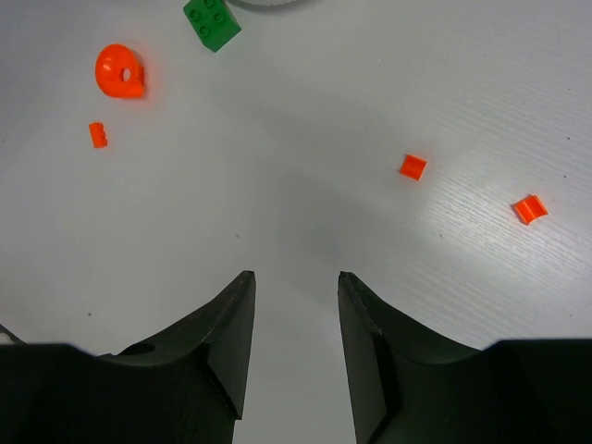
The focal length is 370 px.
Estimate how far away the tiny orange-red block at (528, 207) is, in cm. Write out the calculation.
Actual size ≈ 1.6 cm
Edge pixels: (523, 199), (535, 218)
Size in pixels = √((535 - 523)² + (218 - 199)²) = 22 px
Distance from the camera = focal length · actual size / size in pixels = 370 · 1.6 / 22 = 26.9 cm
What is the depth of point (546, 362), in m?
0.033
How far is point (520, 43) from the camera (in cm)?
25.3
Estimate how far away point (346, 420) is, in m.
0.323
